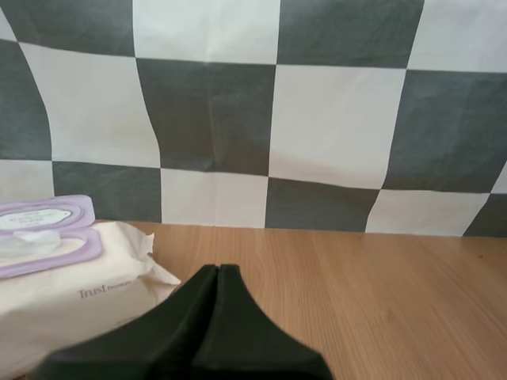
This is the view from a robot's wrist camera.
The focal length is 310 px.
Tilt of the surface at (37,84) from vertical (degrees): 8
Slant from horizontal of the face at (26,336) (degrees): 82
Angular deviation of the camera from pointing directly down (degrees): 66
